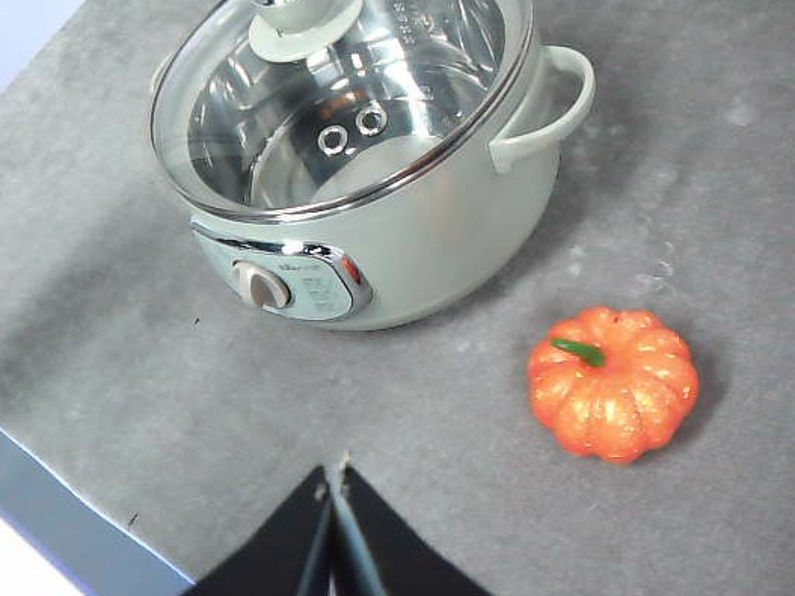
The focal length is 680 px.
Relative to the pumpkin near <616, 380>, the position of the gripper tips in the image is lower.
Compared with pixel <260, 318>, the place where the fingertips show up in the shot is lower.
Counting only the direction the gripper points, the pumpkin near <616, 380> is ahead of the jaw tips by 0.20 m.
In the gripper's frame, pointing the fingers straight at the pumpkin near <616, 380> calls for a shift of 0.14 m right and 0.06 m down.
